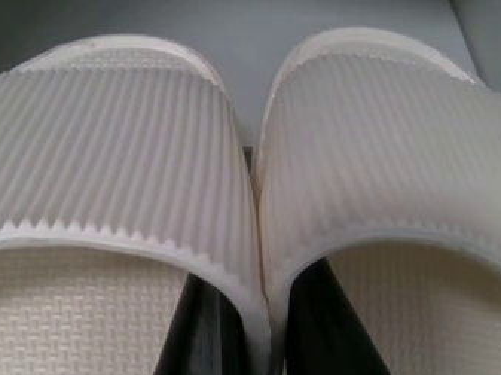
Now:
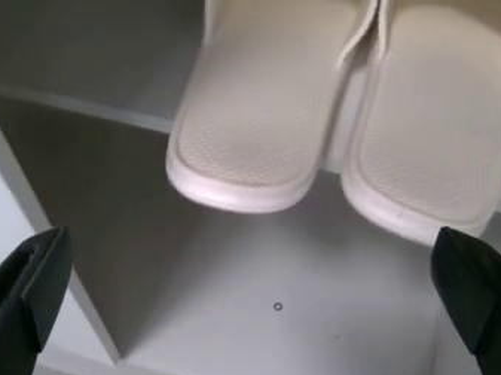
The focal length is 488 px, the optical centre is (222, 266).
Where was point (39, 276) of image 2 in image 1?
on the gripper
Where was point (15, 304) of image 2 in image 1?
on the gripper
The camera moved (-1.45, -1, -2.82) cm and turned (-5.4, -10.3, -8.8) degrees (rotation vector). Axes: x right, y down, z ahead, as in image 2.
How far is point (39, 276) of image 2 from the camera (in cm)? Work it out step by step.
In image 1: it moves with the camera, so can't triangulate
Depth: about 10.4 cm
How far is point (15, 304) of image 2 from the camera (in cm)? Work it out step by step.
In image 1: it moves with the camera, so can't triangulate
Depth: about 9.4 cm
